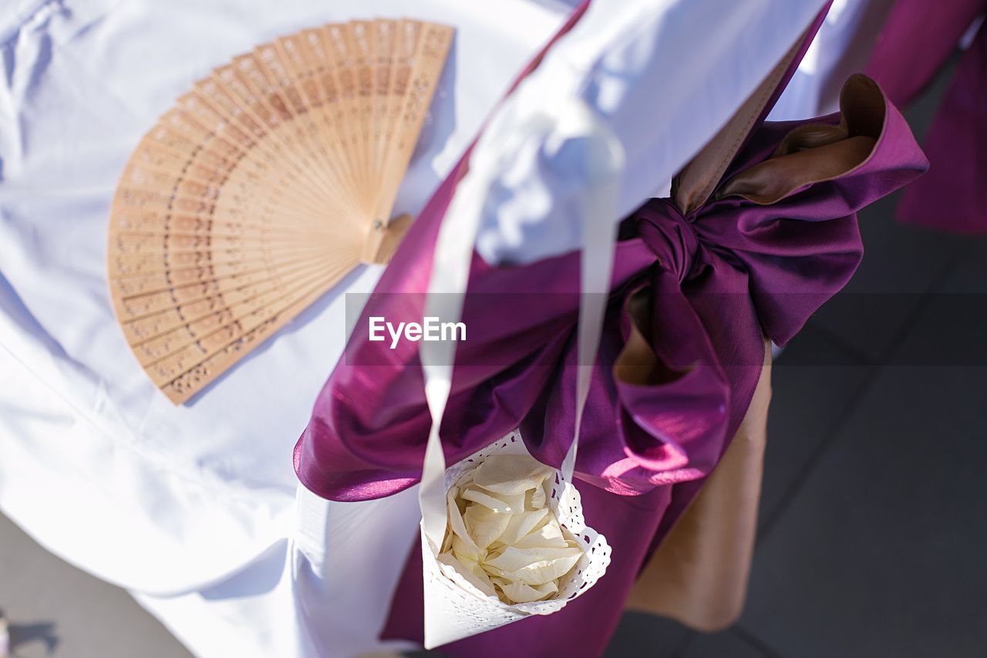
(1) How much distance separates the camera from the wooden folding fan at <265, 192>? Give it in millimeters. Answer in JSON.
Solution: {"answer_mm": 920}
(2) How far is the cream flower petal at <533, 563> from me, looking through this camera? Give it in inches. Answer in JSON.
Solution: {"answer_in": 25.6}
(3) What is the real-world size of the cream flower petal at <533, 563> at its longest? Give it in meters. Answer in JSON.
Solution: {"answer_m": 0.052}
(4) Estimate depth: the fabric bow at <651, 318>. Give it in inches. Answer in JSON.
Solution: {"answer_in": 23.9}
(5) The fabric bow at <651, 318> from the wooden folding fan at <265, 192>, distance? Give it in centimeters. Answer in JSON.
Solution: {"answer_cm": 41.6}
